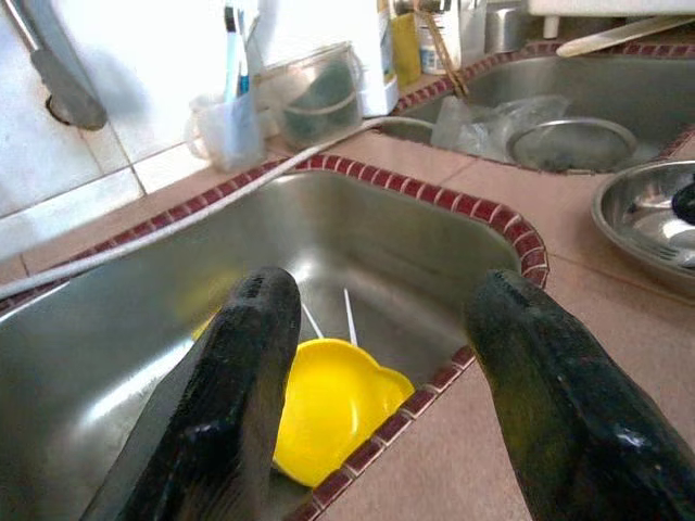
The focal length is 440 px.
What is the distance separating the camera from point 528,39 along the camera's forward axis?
2.436 ft

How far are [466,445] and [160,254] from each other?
343 millimetres

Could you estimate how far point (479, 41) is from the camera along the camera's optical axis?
707mm

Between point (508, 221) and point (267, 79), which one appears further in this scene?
point (267, 79)

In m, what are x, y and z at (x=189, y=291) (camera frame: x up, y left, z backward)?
(-0.034, 0.170, -0.461)

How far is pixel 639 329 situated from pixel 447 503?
0.472ft

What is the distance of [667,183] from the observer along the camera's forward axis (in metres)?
0.316

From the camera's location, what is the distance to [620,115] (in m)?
0.669

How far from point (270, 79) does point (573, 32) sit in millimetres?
557

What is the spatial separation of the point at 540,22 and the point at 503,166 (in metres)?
0.498

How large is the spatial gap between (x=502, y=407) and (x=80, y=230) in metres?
0.475

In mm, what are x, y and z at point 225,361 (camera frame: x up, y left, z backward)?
(-15, 19, -66)

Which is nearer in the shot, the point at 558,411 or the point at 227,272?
the point at 558,411

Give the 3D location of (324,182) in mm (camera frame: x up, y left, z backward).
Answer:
(86, 28, -488)

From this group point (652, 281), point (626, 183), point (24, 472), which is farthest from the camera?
point (24, 472)

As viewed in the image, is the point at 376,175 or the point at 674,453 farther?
the point at 376,175

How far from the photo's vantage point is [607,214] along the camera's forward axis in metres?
0.295

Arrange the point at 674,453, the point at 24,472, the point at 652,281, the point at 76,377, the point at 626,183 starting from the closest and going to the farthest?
1. the point at 674,453
2. the point at 652,281
3. the point at 626,183
4. the point at 24,472
5. the point at 76,377

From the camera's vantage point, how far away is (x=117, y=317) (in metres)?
0.419

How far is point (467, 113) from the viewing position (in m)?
0.668

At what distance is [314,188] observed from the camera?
0.495 meters

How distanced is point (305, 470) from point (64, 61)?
0.420 m

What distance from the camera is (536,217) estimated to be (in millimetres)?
331
